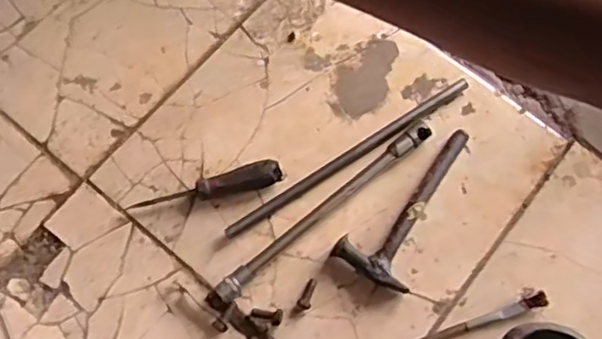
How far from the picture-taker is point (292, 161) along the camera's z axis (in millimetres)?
720

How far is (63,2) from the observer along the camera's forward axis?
0.785m

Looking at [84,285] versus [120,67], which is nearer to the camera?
[84,285]

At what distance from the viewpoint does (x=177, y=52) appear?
76.5 centimetres

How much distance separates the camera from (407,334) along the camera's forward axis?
66.7cm

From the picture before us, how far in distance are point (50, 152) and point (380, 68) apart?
394 mm

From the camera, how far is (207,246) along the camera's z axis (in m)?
0.688

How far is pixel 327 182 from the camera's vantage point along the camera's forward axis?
0.721m

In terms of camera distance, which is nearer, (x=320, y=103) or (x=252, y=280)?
(x=252, y=280)

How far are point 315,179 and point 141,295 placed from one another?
22.8 cm

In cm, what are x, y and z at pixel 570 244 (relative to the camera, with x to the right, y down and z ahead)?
(29.5, 8.2, 70.1)

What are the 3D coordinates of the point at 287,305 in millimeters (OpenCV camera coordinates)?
(-14, 142, 669)

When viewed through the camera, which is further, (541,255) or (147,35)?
(147,35)

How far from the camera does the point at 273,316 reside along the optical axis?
2.177ft

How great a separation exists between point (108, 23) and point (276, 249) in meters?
0.350

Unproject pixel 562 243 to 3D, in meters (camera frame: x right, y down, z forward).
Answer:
(0.286, 0.081, 0.700)

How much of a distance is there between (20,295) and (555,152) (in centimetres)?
61.0

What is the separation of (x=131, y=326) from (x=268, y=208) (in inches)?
7.42

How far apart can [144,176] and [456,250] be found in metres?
0.355

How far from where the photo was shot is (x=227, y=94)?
744 mm

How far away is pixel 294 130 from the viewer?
2.406ft
